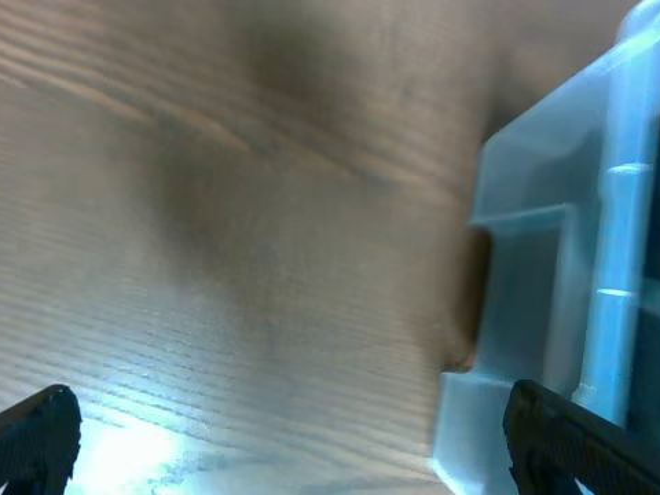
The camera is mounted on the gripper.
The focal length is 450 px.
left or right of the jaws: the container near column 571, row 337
right

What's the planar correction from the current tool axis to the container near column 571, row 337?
right: 11.9 cm, down: 4.0 cm

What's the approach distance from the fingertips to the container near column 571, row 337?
7.6 cm

